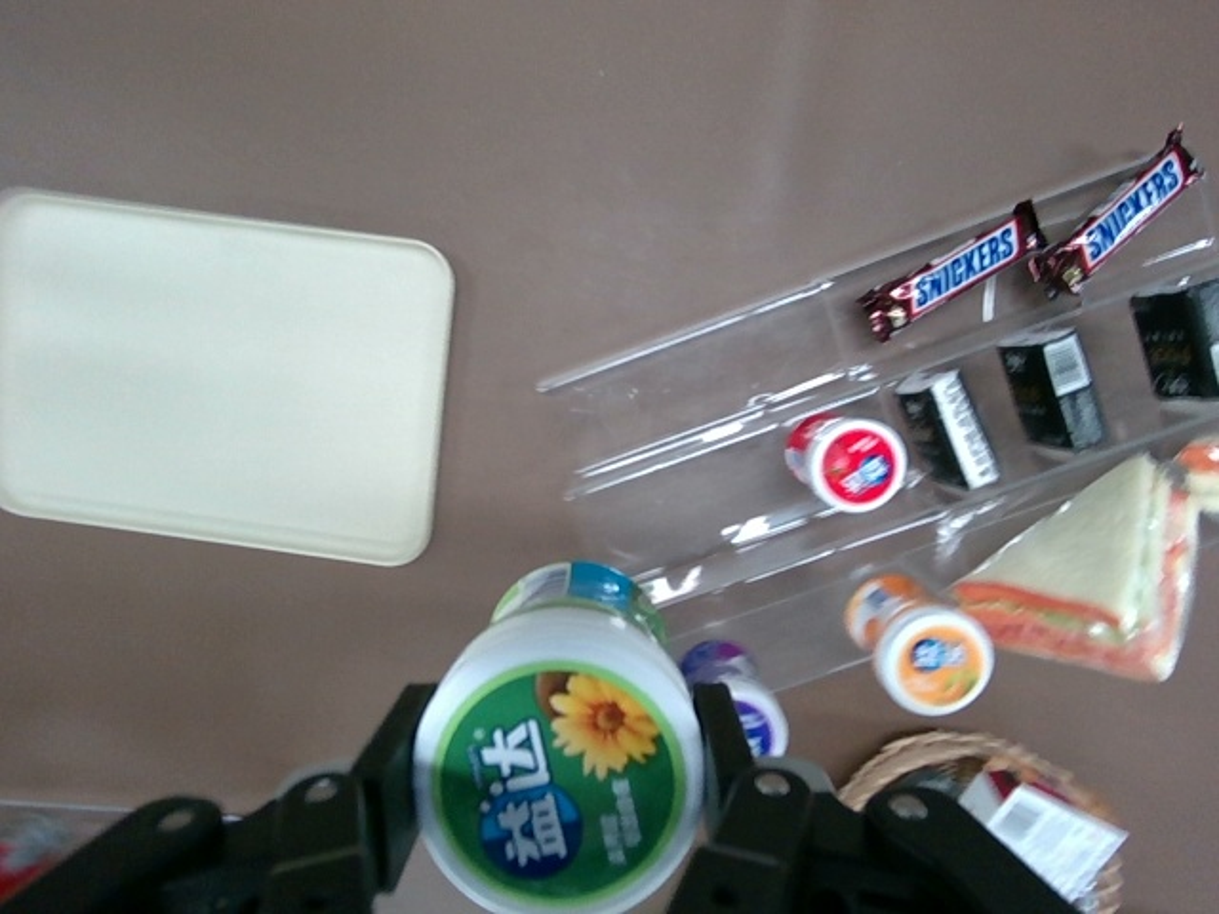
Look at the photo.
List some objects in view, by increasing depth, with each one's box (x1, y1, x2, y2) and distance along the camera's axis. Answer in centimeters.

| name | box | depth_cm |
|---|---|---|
| wrapped sandwich | [954, 455, 1198, 680] | 36.9 |
| orange white gum bottle | [846, 575, 994, 716] | 37.6 |
| black small box | [998, 329, 1105, 449] | 45.1 |
| black small box | [895, 369, 1000, 489] | 45.6 |
| black small box | [1131, 280, 1219, 398] | 45.7 |
| chocolate bar | [1029, 126, 1204, 299] | 53.6 |
| chocolate bar | [857, 200, 1046, 343] | 54.2 |
| wicker basket | [838, 731, 1122, 914] | 58.6 |
| clear plastic tray | [539, 181, 1219, 689] | 60.2 |
| white plastic tray | [0, 190, 453, 566] | 60.5 |

